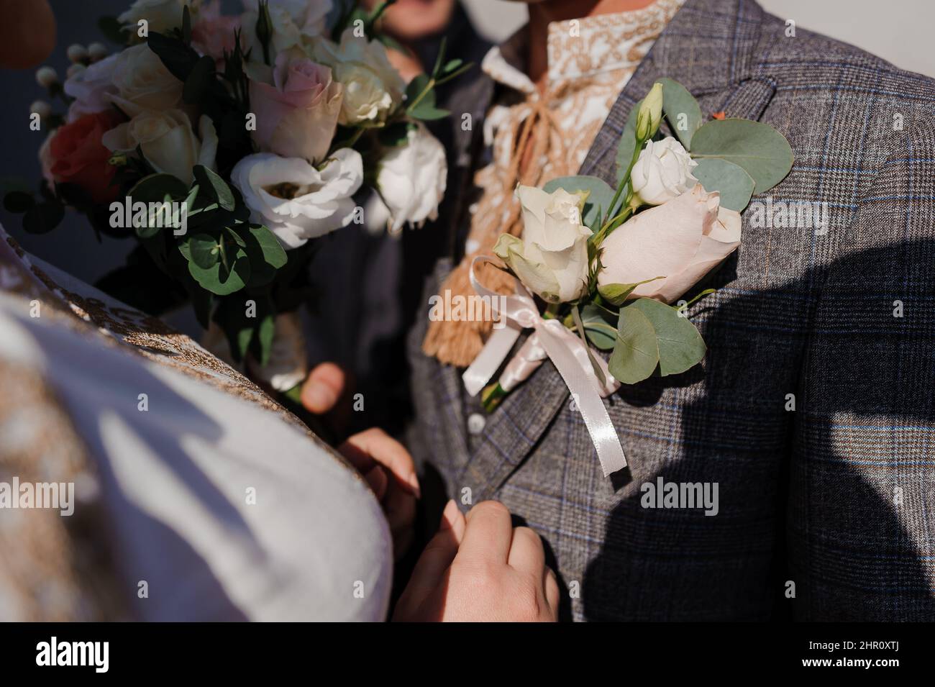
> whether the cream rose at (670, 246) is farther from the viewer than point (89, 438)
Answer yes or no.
Yes
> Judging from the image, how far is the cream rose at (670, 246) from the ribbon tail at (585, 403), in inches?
Approximately 3.0 in
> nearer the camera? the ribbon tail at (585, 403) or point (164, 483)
Point (164, 483)
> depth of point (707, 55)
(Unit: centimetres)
Approximately 38.4 cm
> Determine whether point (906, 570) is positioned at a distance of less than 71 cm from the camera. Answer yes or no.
Yes
